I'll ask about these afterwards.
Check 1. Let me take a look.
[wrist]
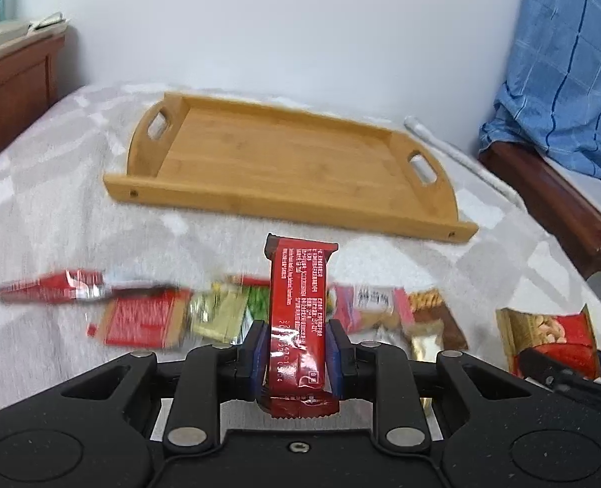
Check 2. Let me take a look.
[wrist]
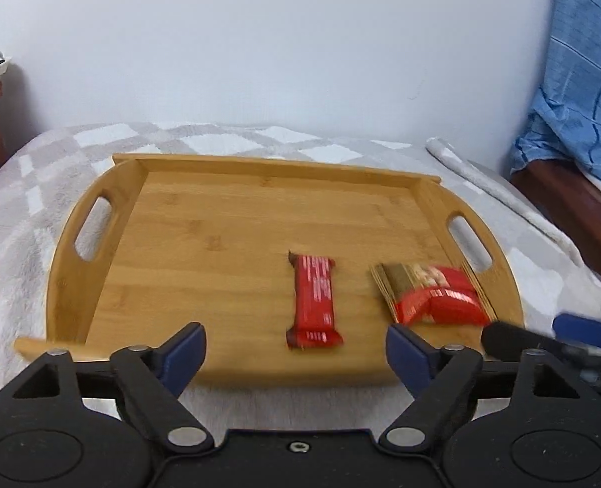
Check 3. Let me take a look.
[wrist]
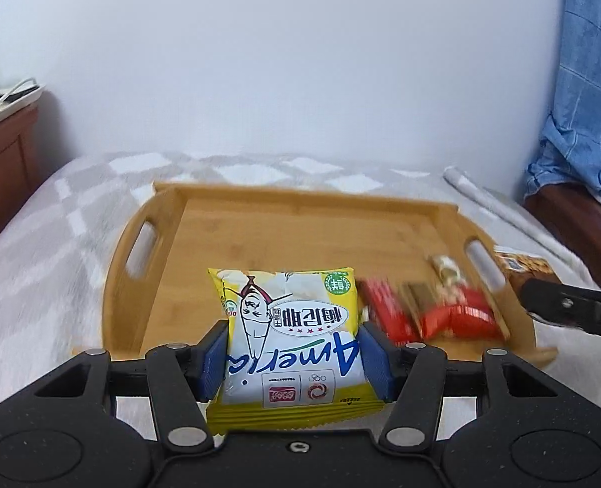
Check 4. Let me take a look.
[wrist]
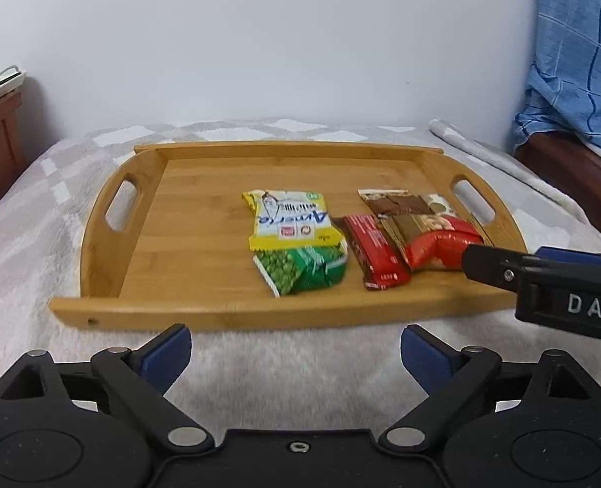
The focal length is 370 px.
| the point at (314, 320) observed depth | 0.235 metres |
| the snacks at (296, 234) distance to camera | 0.281 metres |
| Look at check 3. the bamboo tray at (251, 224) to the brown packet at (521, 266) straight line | 0.267 metres |
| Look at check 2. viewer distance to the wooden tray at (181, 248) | 0.293 metres |
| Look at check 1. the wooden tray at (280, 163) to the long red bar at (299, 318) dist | 0.295 metres |
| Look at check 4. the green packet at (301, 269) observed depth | 0.242 metres |
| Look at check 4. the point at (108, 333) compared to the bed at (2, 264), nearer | the point at (108, 333) |
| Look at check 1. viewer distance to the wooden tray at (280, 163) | 0.418 metres |
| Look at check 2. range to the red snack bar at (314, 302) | 0.248 metres |
